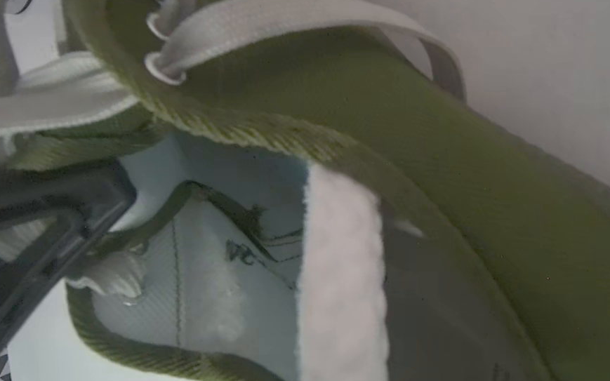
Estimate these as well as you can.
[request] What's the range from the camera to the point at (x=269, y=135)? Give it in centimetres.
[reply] 8.7 cm
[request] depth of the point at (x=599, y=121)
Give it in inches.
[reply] 4.8 in
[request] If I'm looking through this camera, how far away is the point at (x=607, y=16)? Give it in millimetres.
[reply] 115 mm
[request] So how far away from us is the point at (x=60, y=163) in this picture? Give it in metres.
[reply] 0.119 m
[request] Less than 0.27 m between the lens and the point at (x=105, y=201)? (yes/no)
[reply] yes
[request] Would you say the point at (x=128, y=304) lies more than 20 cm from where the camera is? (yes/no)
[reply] no
